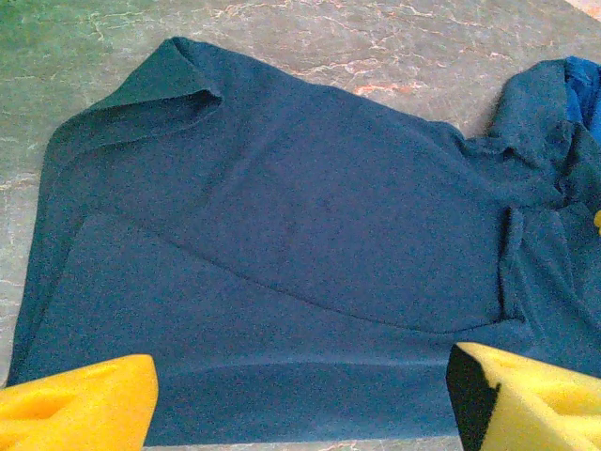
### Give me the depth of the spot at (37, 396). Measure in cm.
7.1 cm

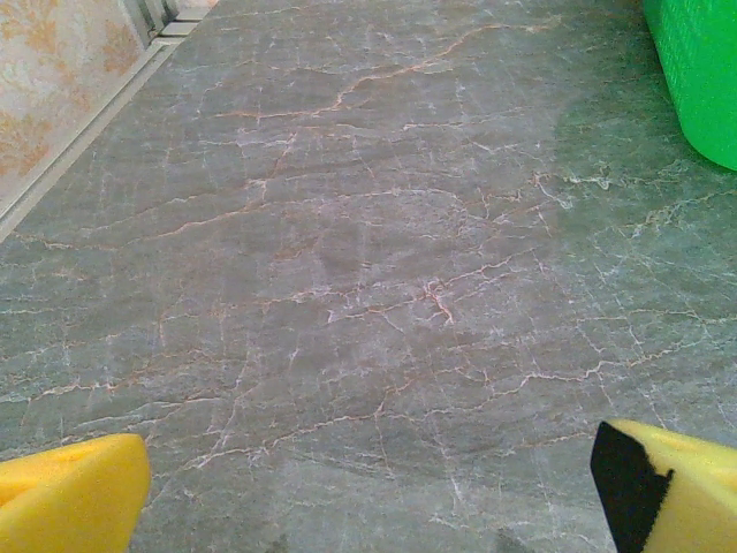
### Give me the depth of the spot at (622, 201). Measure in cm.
21.4 cm

